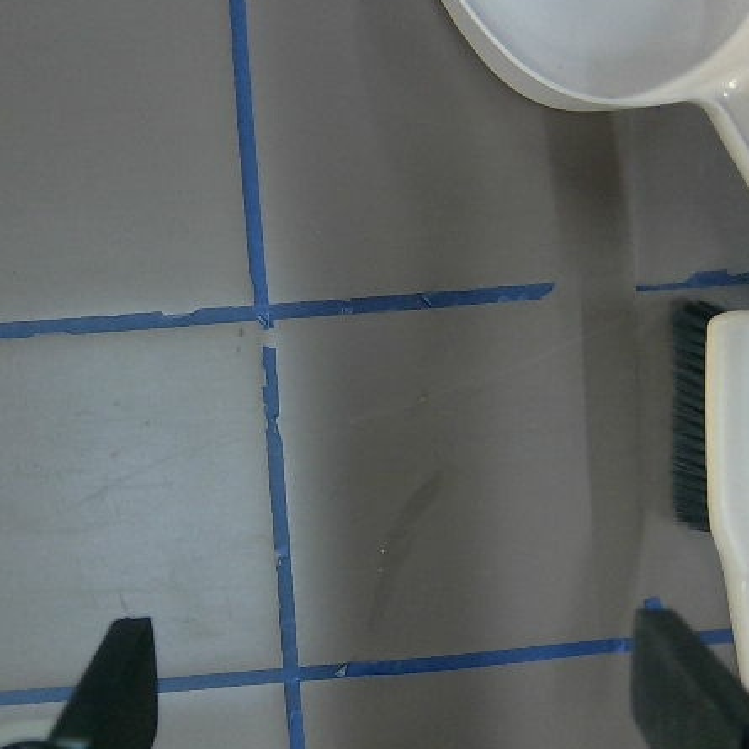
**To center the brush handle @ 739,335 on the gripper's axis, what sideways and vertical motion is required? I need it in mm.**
224 mm right, 35 mm up

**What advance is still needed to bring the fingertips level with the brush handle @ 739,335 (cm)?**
around 29.9 cm

